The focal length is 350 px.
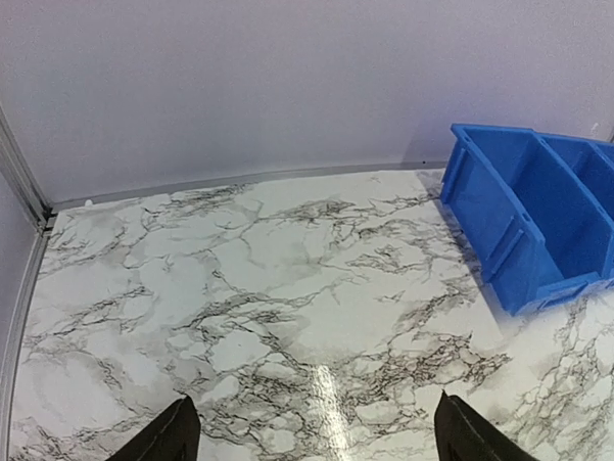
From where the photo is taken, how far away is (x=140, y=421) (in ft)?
0.854

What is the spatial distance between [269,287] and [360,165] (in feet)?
0.855

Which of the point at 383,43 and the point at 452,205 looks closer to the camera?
the point at 383,43

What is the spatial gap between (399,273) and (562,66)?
478 millimetres

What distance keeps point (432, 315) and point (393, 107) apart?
11.59 inches

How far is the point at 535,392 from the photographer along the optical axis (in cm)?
28.6

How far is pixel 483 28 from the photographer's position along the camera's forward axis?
1.260 feet

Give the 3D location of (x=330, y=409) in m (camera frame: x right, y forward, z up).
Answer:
(0.021, 0.283, -0.161)

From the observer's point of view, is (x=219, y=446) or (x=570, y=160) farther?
(x=570, y=160)

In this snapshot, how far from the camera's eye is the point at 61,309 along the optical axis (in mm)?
330

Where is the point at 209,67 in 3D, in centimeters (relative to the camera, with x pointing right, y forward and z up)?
(-11.8, 37.6, 19.7)

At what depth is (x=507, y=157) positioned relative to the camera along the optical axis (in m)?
0.449

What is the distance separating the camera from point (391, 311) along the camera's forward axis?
0.354 metres

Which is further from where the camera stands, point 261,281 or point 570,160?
point 570,160

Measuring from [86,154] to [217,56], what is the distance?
23.6 cm

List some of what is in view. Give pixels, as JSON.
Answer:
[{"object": "bins", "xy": [532, 223]}]

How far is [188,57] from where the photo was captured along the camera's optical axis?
0.361m

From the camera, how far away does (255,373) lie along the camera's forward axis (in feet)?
0.996
